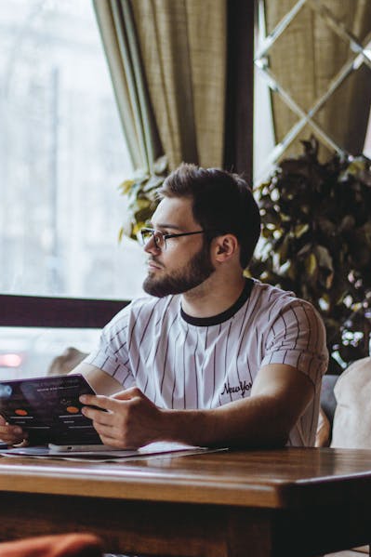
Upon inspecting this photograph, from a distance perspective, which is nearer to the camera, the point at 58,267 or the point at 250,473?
the point at 250,473

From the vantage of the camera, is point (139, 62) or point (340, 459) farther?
point (139, 62)

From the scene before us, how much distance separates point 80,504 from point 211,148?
309 cm

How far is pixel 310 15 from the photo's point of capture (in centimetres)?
489

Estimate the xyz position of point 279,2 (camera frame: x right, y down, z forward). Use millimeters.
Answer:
(491, -1443, 4844)

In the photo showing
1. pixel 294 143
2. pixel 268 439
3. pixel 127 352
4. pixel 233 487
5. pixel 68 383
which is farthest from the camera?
pixel 294 143

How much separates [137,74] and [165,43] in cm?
26

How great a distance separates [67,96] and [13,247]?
2.40 ft

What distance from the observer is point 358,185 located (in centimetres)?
411

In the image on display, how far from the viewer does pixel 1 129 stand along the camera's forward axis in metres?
3.68

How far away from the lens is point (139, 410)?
1657 millimetres

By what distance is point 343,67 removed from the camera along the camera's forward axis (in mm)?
4935

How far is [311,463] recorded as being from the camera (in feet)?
5.15

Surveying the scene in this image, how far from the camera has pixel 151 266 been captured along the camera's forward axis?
2.46m

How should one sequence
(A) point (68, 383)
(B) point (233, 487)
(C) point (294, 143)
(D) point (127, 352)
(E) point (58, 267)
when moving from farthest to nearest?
(C) point (294, 143), (E) point (58, 267), (D) point (127, 352), (A) point (68, 383), (B) point (233, 487)

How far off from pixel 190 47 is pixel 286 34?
2.49 feet

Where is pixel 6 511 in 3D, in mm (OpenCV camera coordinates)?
(-277, 361, 1447)

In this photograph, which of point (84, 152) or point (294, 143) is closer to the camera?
point (84, 152)

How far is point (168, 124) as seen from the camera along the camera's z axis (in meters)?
4.10

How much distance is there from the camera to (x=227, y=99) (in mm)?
4538

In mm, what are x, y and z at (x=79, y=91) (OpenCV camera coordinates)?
(-459, -810, 4020)

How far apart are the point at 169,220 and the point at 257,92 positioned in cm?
251

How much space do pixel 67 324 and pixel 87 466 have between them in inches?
94.3
